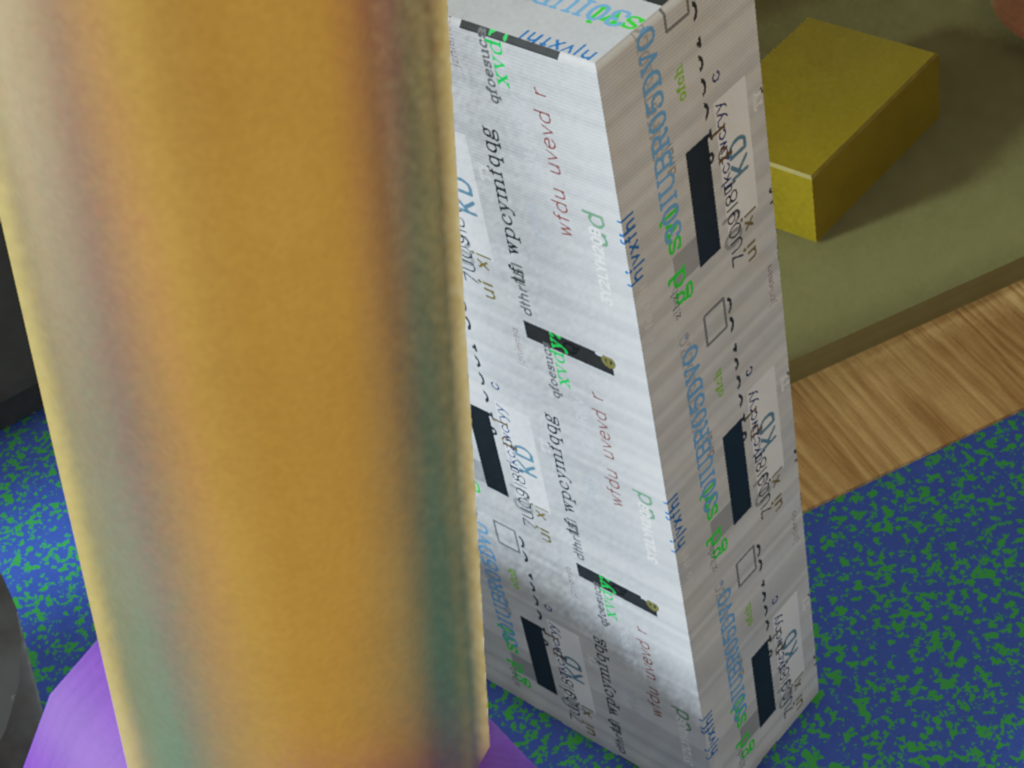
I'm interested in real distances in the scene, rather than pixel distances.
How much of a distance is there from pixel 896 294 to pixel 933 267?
1.3 centimetres

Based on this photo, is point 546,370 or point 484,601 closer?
point 546,370

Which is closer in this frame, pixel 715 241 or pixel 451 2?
pixel 451 2

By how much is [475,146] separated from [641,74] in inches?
1.32

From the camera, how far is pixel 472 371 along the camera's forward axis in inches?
13.26

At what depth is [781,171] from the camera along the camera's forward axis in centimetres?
48.6

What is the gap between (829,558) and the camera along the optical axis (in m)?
0.429

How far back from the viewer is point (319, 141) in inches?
5.82

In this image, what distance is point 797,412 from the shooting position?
18.21 inches

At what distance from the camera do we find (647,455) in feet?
1.035

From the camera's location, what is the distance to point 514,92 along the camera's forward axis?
0.277m

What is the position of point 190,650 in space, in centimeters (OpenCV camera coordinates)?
(-3.0, 2.5, 17.9)

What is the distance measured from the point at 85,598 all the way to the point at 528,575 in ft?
0.450

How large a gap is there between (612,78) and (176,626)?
11.8 cm

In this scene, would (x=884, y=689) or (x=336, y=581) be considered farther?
(x=884, y=689)

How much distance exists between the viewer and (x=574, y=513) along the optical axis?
1.130ft

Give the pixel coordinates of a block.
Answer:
[840, 118]

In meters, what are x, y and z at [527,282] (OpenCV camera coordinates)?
(0.002, -0.016, 0.307)
